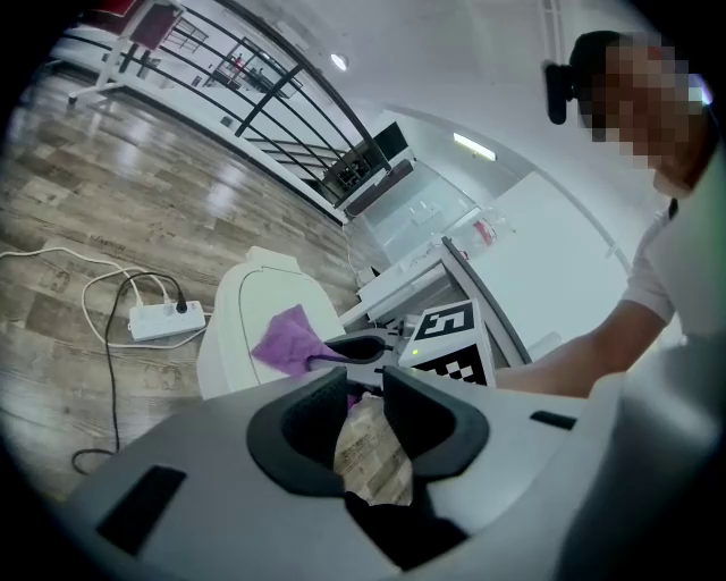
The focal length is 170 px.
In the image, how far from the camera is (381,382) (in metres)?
0.14

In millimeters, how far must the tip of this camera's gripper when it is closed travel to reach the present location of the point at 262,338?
151

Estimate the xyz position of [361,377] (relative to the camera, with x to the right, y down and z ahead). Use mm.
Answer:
(-2, 91, 156)

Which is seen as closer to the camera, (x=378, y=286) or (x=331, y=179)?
(x=378, y=286)

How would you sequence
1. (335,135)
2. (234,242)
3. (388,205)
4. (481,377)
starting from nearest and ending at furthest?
1. (481,377)
2. (234,242)
3. (335,135)
4. (388,205)

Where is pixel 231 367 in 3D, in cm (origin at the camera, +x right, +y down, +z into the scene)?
(-14.7, 9.3, 15.5)

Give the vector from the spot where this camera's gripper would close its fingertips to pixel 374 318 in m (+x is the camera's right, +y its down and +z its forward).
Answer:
(0.085, 0.212, 1.216)

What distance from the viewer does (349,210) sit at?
234.8 cm

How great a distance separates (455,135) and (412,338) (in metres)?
4.57

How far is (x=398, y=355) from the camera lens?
168 mm

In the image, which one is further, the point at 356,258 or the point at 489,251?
the point at 356,258

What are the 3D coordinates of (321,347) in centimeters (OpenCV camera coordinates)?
(-5.1, 7.8, 20.1)

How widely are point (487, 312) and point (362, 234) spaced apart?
9.576 feet

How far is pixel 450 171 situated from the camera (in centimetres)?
340.2

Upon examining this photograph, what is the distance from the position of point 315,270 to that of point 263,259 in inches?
35.92

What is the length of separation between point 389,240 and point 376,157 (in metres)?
2.27

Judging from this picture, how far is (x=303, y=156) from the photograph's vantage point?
256.6 cm

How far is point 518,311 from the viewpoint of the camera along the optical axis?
98.9cm

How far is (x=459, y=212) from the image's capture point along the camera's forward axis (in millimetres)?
3345

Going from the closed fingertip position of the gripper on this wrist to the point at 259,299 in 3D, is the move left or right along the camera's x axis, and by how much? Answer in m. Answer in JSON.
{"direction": "left", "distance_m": 0.153}

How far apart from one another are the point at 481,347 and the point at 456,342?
20 mm

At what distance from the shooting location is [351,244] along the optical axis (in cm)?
221.4

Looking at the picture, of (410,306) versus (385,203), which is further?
(385,203)

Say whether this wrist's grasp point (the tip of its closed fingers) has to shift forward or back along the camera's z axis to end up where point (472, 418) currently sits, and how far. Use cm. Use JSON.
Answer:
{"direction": "back", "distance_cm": 6.2}

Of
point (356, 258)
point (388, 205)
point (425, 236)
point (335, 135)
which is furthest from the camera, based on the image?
point (388, 205)

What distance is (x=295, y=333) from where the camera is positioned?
0.20 m

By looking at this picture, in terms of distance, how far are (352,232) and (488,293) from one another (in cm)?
235.0
